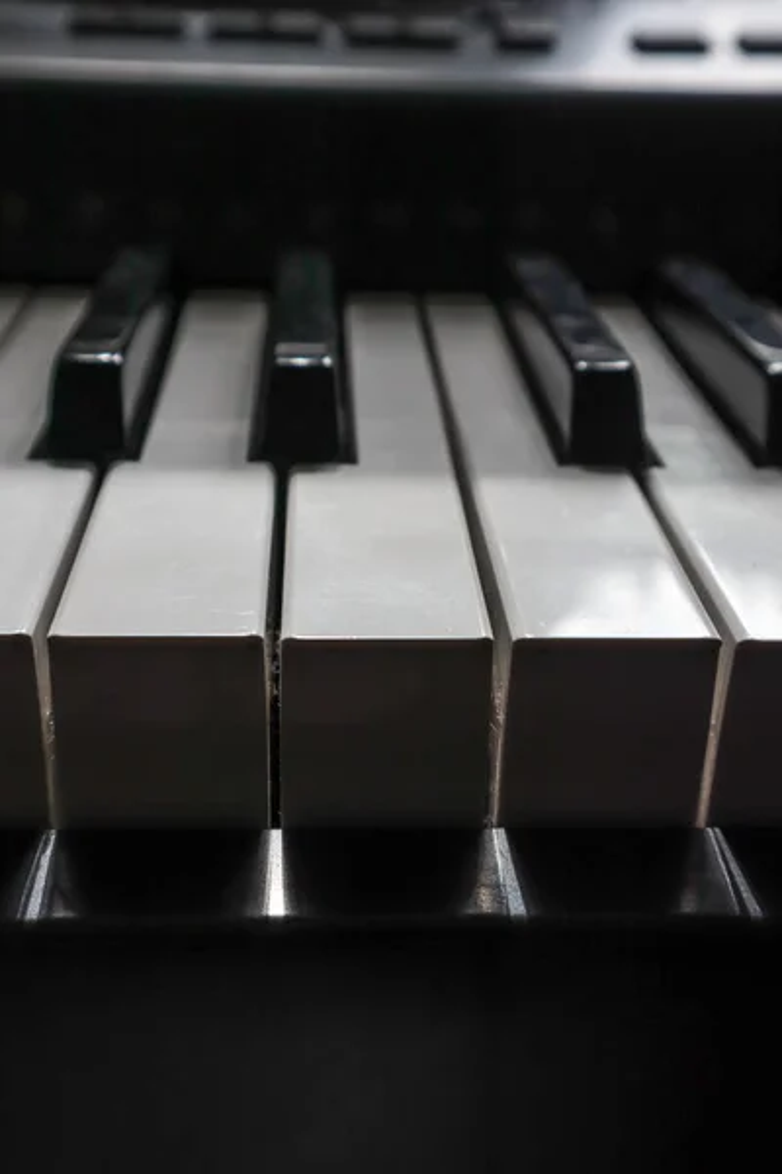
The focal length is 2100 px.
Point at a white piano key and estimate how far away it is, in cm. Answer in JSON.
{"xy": [386, 609], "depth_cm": 23.6}
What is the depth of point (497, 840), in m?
0.242
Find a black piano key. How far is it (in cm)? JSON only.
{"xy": [112, 362], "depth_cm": 29.1}
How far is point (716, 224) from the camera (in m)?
0.371
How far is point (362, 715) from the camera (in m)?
0.232
